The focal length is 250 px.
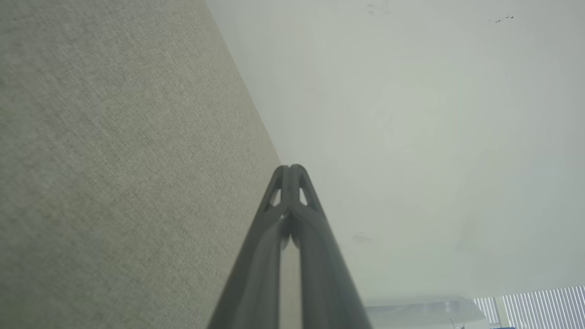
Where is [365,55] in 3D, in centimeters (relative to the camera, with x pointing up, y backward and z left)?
(20.9, -46.7, -14.0)

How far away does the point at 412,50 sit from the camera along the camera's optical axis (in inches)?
17.69

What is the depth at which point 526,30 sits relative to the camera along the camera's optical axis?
40.6cm

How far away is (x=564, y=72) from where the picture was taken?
42.7cm

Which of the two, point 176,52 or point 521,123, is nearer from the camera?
point 176,52

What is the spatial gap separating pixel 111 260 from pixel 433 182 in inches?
25.01

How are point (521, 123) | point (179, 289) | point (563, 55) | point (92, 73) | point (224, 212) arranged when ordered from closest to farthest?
point (92, 73)
point (179, 289)
point (224, 212)
point (563, 55)
point (521, 123)

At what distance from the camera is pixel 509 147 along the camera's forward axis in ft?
1.71

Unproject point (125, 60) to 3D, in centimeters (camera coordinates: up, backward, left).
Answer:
(7.7, -18.2, 12.3)

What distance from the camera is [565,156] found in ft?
1.68

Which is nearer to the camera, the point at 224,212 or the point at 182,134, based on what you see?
the point at 182,134

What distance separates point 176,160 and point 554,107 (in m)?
0.68

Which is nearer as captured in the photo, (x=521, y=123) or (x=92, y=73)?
(x=92, y=73)

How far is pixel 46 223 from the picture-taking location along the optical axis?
0.417 feet

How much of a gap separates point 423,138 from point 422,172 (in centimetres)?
9.3

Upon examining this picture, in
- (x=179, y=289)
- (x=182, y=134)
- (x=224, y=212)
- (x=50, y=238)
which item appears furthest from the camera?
(x=224, y=212)

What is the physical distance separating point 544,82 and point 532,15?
132 mm

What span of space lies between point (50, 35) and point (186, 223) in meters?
0.15

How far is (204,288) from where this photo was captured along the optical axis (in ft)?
0.72

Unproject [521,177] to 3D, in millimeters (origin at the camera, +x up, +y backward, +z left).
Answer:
(-31, -557, -537)

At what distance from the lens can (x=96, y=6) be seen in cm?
16.7

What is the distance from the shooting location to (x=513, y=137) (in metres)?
0.51

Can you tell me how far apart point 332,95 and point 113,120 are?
0.42 m
